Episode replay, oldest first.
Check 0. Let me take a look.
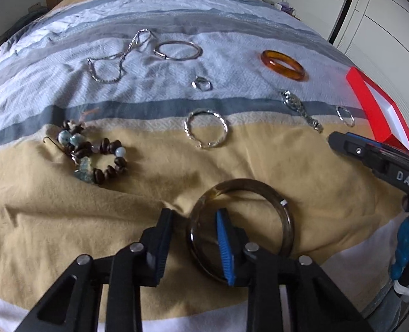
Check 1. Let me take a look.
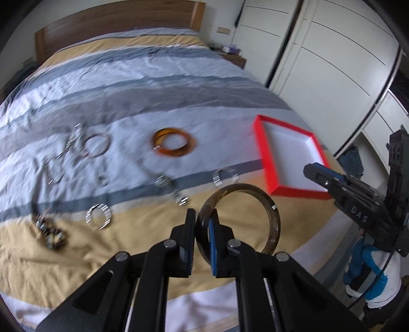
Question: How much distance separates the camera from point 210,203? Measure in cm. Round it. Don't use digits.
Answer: Twelve centimetres

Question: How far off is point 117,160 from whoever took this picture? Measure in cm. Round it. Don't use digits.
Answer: Twenty-five centimetres

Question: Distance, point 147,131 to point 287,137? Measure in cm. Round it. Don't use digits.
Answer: Thirty-six centimetres

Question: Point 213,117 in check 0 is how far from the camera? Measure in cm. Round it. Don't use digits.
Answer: Sixteen centimetres

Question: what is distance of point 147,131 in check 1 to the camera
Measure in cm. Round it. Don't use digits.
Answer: Thirty centimetres

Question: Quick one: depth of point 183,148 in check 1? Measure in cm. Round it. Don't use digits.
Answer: Twenty-nine centimetres

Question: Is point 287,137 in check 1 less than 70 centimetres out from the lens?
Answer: Yep

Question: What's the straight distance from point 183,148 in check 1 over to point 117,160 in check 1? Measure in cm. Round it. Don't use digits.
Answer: Twelve centimetres

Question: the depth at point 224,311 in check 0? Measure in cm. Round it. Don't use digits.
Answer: Eight centimetres

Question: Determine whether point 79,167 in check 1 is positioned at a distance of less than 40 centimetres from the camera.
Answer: Yep

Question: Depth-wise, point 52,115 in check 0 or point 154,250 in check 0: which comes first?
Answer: Point 154,250 in check 0

